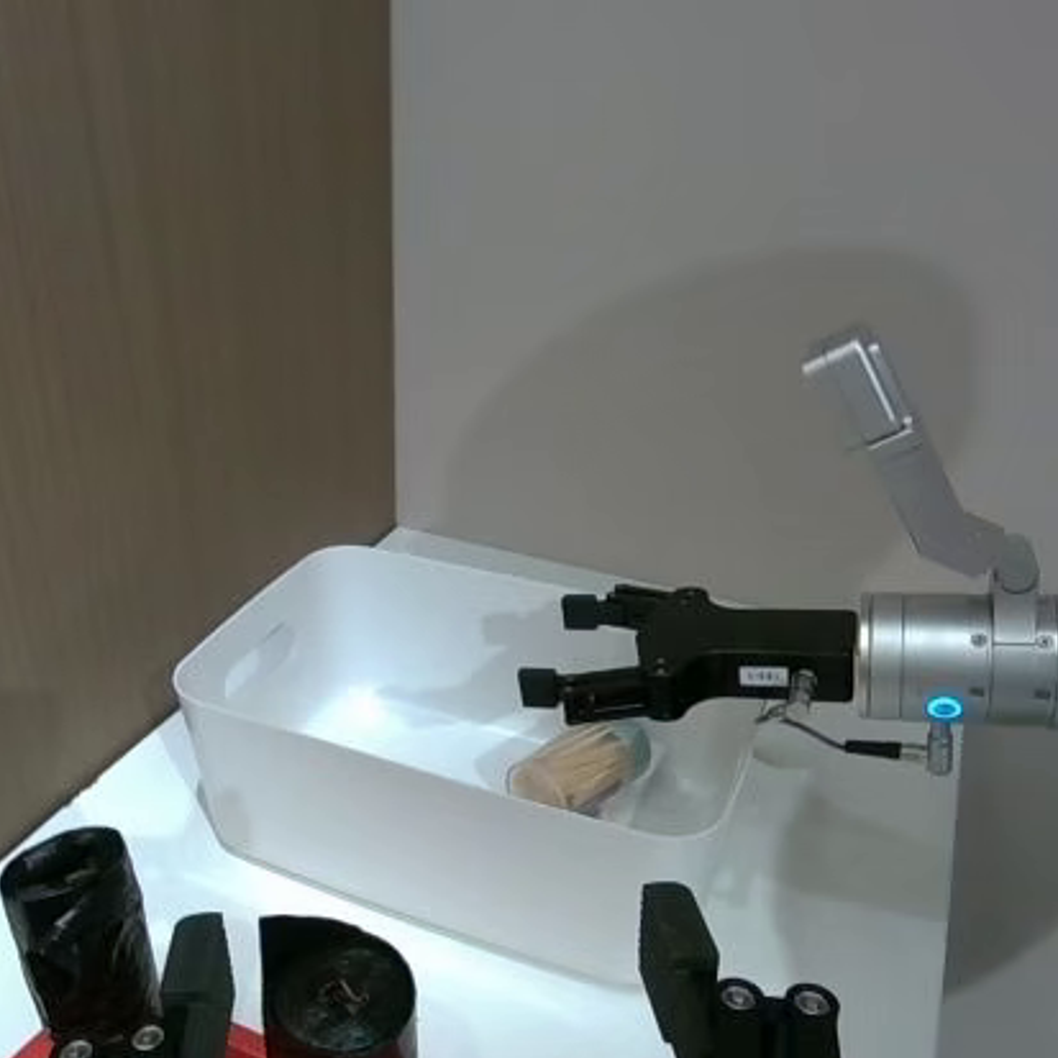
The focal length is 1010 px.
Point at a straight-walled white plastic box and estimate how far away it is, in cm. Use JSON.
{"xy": [357, 723], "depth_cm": 69.7}
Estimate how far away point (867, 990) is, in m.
0.511
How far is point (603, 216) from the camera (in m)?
0.742
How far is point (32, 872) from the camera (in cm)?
36.5
